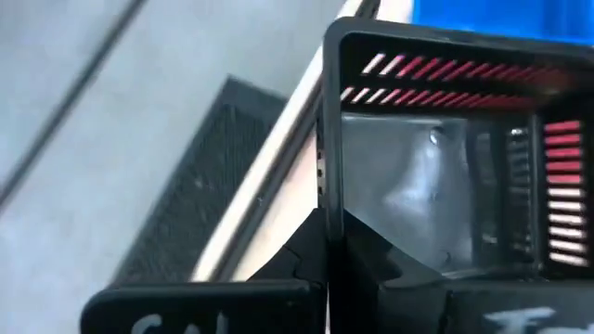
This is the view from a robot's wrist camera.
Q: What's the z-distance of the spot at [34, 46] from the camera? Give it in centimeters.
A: 158.8 centimeters
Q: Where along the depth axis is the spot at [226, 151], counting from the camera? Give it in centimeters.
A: 68.7 centimeters
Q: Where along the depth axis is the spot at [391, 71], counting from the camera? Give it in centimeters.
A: 11.5 centimeters
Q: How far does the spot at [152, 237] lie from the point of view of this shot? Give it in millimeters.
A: 664 millimeters
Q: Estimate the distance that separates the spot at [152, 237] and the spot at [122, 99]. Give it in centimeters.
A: 103.9 centimeters
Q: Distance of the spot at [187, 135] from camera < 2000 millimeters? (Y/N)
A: Y
